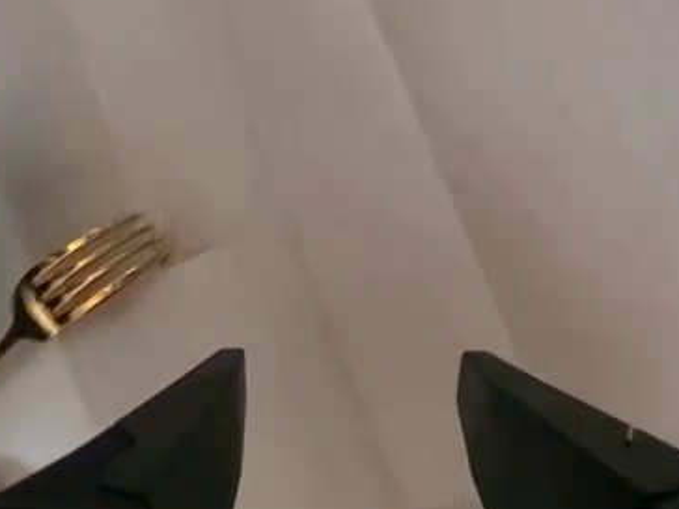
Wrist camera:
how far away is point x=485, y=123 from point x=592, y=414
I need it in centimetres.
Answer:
~11.7cm.
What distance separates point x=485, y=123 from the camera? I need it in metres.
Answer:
~0.179m.
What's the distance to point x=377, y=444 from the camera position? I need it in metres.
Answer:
~0.188m.
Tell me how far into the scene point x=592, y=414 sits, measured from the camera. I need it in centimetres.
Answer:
~7.8cm.
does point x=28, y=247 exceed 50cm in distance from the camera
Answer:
No.
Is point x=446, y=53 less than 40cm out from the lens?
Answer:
Yes.
